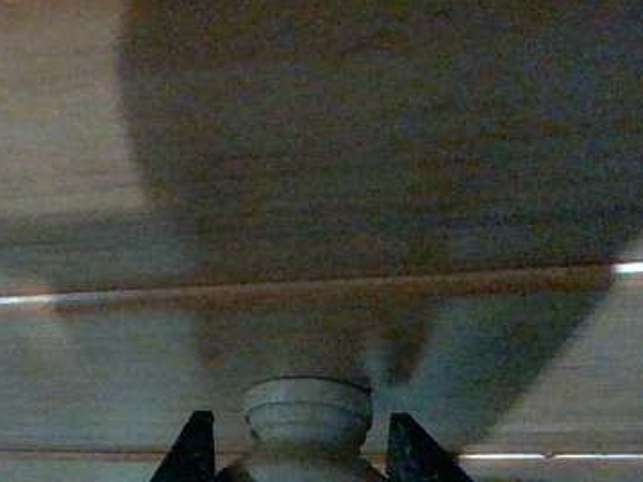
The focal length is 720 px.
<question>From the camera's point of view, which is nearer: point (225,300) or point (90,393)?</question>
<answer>Point (225,300)</answer>
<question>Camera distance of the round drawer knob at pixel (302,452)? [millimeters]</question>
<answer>87 mm</answer>
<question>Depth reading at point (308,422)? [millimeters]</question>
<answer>91 mm</answer>
